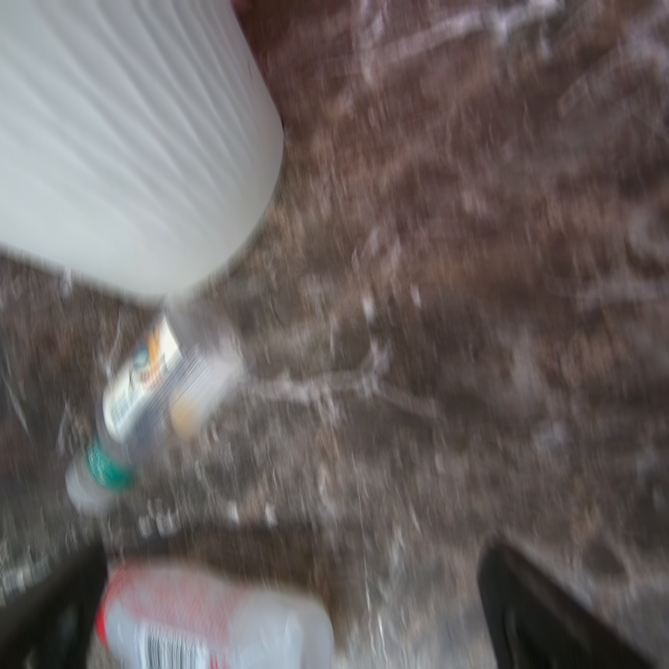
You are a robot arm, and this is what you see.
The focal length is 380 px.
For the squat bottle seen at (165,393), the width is 6.4 centimeters.
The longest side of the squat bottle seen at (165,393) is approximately 16.5 centimeters.
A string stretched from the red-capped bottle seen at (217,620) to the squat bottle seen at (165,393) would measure 11.4 centimeters.
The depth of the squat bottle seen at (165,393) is 22.4 centimeters.
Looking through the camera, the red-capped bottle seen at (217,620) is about 18.7 centimeters away.
